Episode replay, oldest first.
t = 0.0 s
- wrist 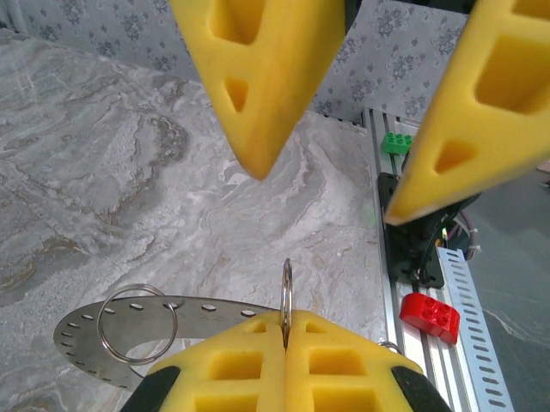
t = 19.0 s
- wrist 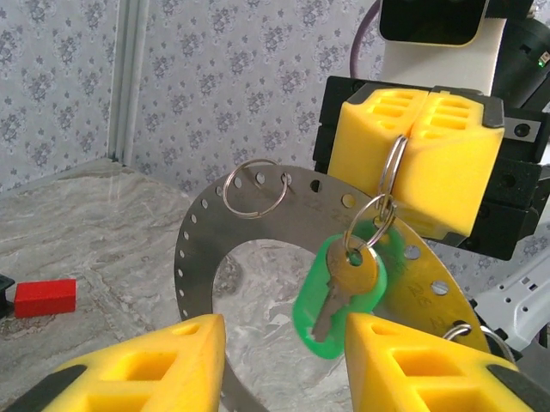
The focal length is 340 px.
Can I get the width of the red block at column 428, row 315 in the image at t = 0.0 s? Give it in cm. About 3.8 centimeters.
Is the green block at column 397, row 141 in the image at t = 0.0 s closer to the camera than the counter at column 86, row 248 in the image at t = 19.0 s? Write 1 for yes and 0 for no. 0
